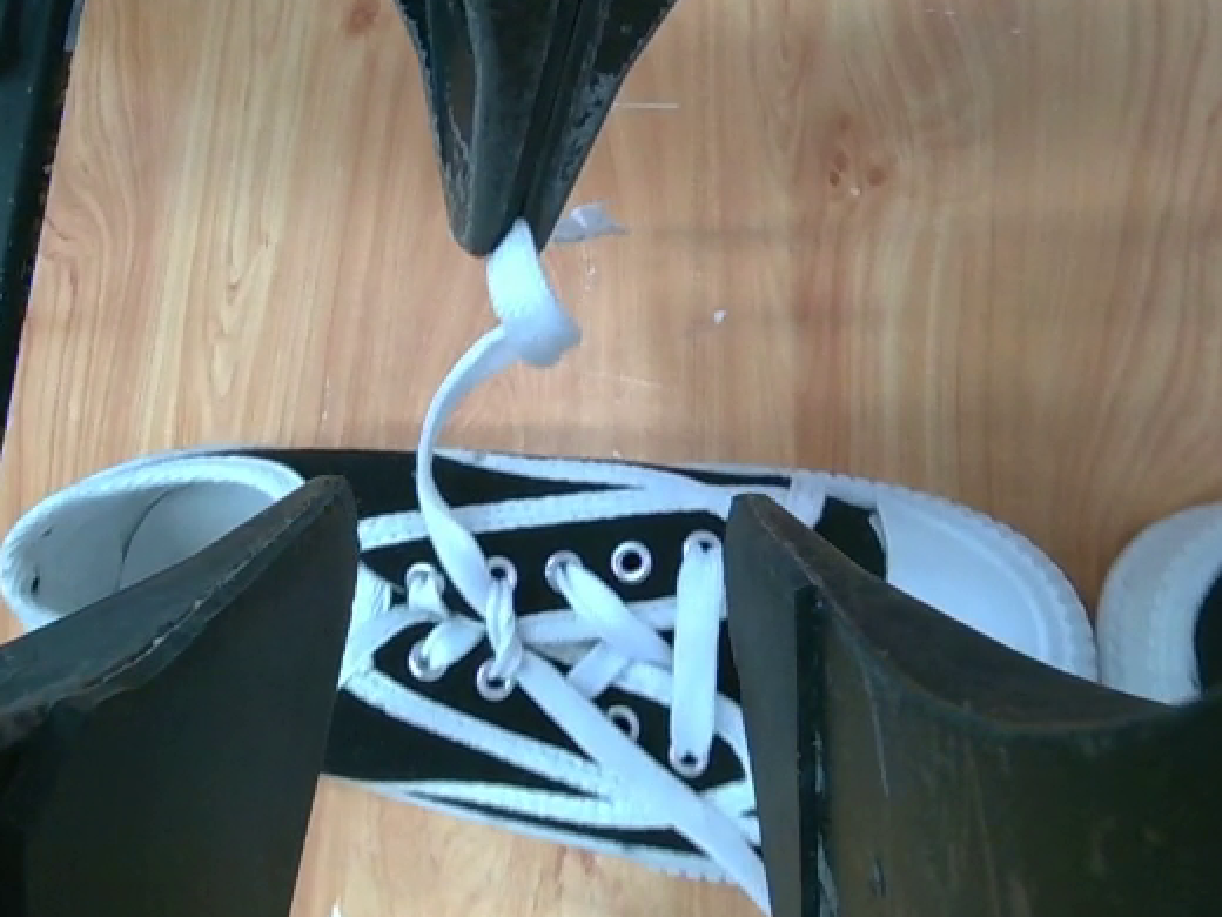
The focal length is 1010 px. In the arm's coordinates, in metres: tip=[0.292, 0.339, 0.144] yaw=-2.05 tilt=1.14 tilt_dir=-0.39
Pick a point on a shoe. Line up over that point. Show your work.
Shoe: at (598, 532)
Spot straight below the gripper: (620, 554)
Error right in the picture: about -0.005 m
Error up in the picture: about 0.004 m
Picture right, in the arm's axes = (cos(yaw), sin(yaw)) = (cos(-2.05), sin(-2.05)) = (-0.461, -0.887)
Picture up, in the arm's axes = (-sin(yaw), cos(yaw)) = (0.887, -0.461)
Move = error right * picture right + error up * picture up = -0.005 * (-0.461, -0.887) + 0.004 * (0.887, -0.461) = (0.006, 0.003) m
Goal = tip + move = (0.292, 0.339) + (0.006, 0.003) = (0.298, 0.342) m
Length of the move = sqrt(0.006^2 + 0.003^2) = 0.007 m
Already lined up (within 0.02 m)? 0.007 < 0.02, so yes
